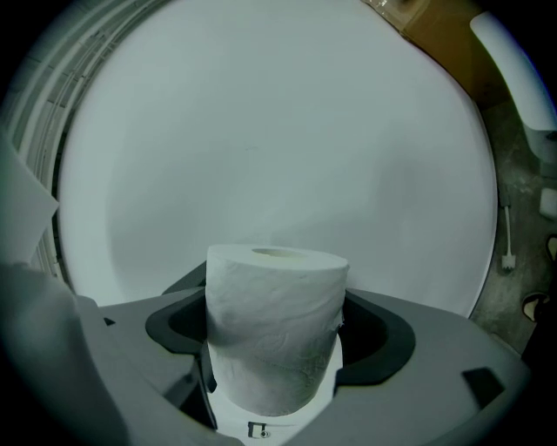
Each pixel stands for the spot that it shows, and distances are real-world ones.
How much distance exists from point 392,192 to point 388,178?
0.071 feet

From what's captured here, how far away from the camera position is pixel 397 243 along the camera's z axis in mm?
151

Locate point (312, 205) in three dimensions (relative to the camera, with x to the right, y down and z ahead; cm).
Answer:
(4.2, -2.1, 15.7)

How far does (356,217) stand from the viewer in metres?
0.153

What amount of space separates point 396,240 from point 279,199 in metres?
0.177

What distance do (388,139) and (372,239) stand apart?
0.151 m

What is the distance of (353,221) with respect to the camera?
6.05 inches

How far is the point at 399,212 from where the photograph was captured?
0.481 feet

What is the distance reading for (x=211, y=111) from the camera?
0.508 feet

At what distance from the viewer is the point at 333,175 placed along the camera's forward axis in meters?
0.155

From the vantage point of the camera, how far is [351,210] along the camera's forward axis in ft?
0.504

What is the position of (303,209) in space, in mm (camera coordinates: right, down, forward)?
(31, -16, 158)

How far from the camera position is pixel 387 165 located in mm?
146

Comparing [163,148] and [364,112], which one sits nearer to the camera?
[364,112]

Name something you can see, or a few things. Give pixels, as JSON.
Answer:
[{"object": "roll", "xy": [275, 327]}]

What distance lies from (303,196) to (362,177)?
0.281 feet
